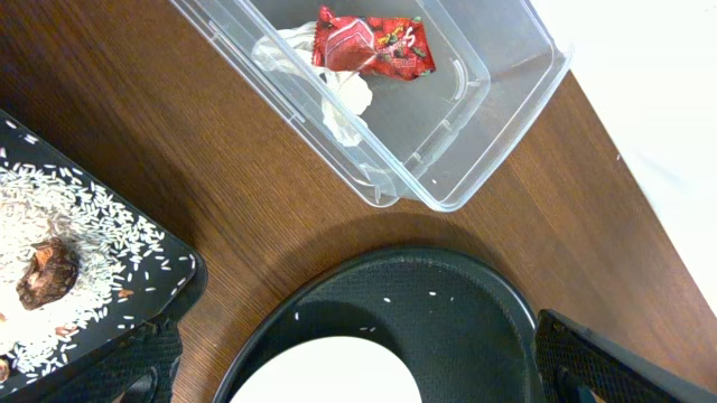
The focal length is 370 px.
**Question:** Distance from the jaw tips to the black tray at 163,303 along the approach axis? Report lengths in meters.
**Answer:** Around 0.140 meters to go.

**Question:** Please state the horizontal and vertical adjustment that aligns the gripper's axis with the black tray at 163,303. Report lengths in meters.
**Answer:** Move 0.148 meters to the left and 0.116 meters down.

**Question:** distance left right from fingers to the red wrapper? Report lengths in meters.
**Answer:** From here, 0.010 meters to the right.

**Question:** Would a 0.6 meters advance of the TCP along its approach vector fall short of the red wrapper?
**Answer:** No.

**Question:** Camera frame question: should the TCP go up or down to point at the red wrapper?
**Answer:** Go up.

